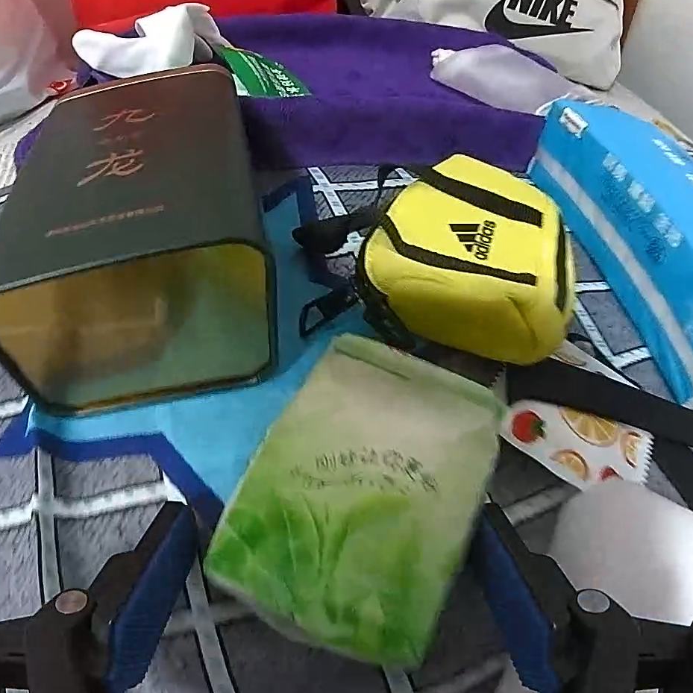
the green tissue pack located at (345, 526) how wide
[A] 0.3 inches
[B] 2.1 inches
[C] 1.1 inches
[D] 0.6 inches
[B] 2.1 inches
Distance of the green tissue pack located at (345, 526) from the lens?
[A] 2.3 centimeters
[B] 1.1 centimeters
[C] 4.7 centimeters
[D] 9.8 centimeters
[D] 9.8 centimeters
